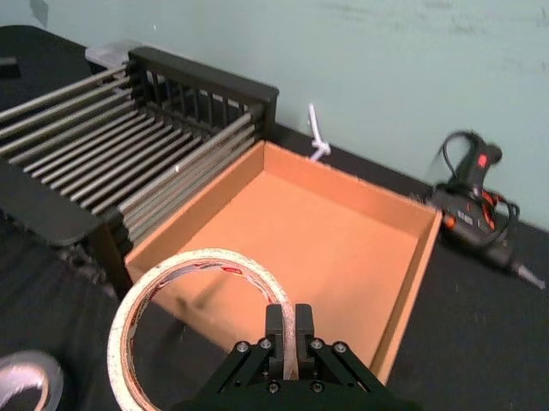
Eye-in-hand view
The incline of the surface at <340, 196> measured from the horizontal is 87°.
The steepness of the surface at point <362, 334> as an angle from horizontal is 2°.
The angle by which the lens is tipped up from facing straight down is 47°.
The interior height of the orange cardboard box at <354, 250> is 3.8 centimetres.
